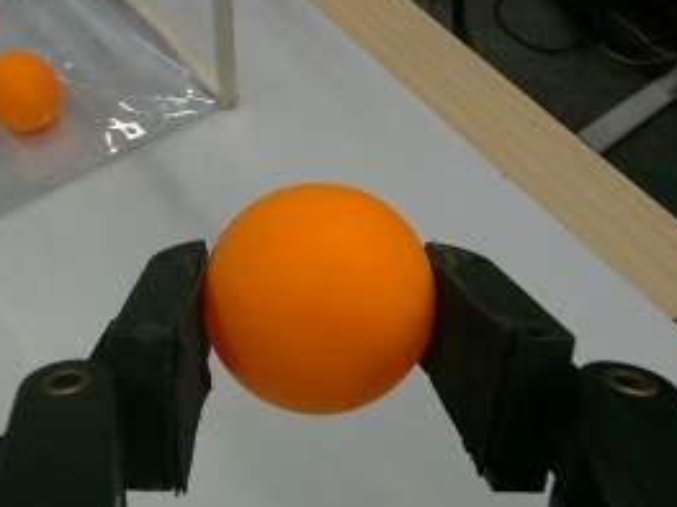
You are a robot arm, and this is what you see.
Compare the surface at <588, 449> with the surface at <549, 261>: which one is closer to the camera? Answer in a sentence.
That's the surface at <588, 449>.
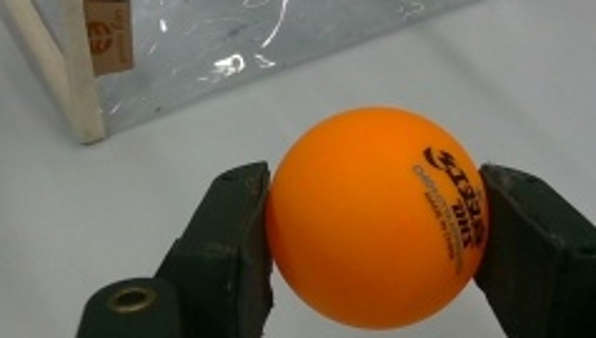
Compare the surface at <529, 229> with the surface at <189, 98>: which one is closer to the camera? Answer in a sentence.
That's the surface at <529, 229>.
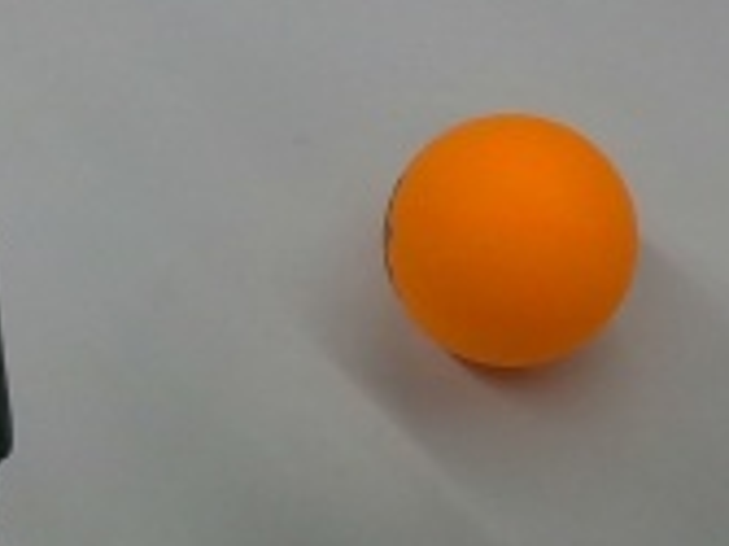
Compare the surface at <403, 32> with the surface at <176, 425>: which one is closer to the camera? Answer in a sentence.
That's the surface at <176, 425>.
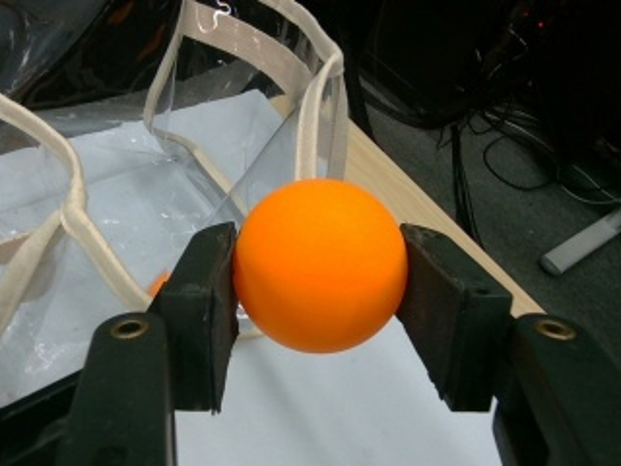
Compare the surface at <573, 214> with the surface at <229, 134>: which one is closer to the camera? Answer in a sentence.
That's the surface at <229, 134>.
